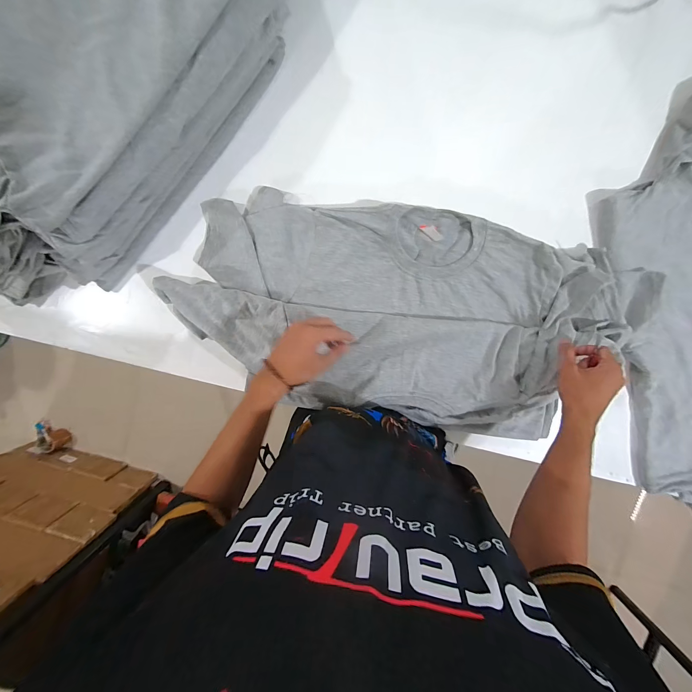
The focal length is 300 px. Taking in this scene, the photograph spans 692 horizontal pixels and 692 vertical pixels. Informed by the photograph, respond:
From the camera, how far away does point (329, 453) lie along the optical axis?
34.2cm

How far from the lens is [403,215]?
0.503 m

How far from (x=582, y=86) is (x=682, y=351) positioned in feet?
1.664

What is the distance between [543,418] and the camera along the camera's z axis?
54.7cm

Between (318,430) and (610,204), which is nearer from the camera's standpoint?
(318,430)

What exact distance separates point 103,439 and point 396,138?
6.048 ft

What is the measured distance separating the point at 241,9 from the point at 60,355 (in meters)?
1.697

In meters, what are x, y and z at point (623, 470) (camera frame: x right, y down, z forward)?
(0.550, 0.247, 0.586)

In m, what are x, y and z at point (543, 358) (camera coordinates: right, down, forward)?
(0.342, 0.022, 0.511)

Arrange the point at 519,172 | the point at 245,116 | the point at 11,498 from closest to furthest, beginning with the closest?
the point at 245,116 → the point at 519,172 → the point at 11,498

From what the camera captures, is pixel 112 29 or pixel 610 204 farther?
pixel 610 204

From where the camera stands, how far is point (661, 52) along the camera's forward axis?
514 mm

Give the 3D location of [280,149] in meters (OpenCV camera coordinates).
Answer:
(-0.118, -0.350, 0.528)

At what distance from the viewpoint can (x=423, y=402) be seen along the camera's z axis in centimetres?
54.1

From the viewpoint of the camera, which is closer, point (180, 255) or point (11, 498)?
point (180, 255)

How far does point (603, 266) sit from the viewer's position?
1.725 feet

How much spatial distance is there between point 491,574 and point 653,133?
770 mm

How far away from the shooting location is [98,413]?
151.4cm

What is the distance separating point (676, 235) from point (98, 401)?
220.4 cm

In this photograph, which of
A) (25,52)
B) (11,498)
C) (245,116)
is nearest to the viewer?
(25,52)

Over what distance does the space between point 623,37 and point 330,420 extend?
31.47 inches

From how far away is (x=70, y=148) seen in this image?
1.345 ft

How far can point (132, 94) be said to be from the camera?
15.90 inches
